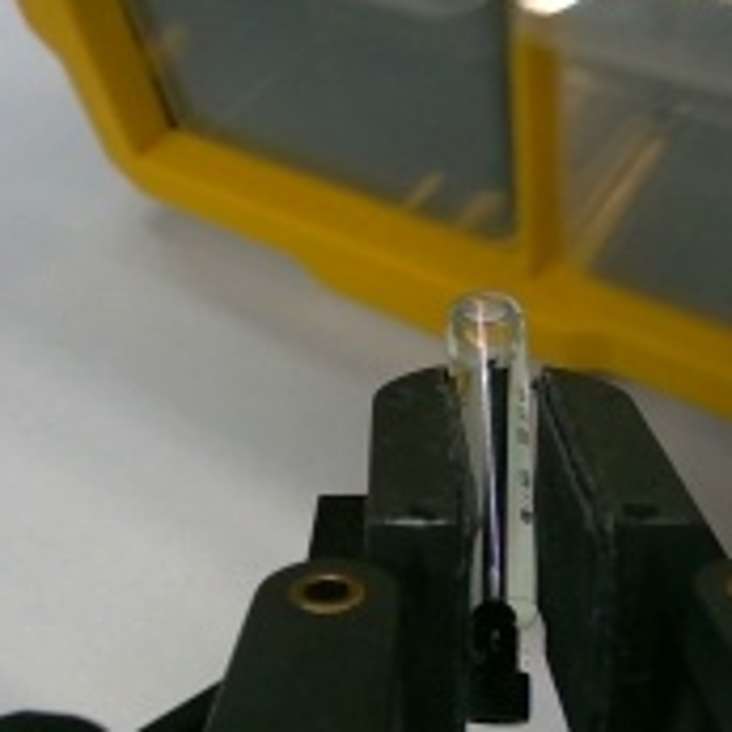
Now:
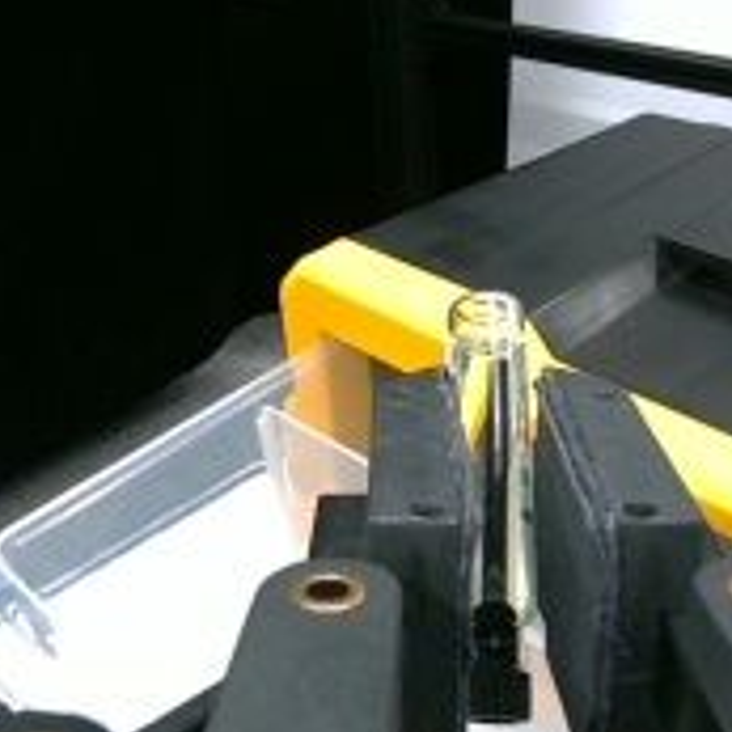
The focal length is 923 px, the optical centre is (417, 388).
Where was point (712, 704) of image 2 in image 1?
on the gripper
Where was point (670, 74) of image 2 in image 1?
out of view
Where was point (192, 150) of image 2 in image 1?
out of view
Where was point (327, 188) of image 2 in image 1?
out of view
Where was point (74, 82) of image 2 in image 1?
out of view
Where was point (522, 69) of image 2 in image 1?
out of view
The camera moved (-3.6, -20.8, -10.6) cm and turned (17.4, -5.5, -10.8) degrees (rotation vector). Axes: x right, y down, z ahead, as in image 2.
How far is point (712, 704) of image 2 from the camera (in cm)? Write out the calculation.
Same point in image 1: it moves with the camera, so can't triangulate
Estimated depth ≈ 6.6 cm
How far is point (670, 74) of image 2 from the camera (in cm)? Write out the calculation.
Same point in image 1: out of view, so can't triangulate
Estimated depth ≈ 118.4 cm
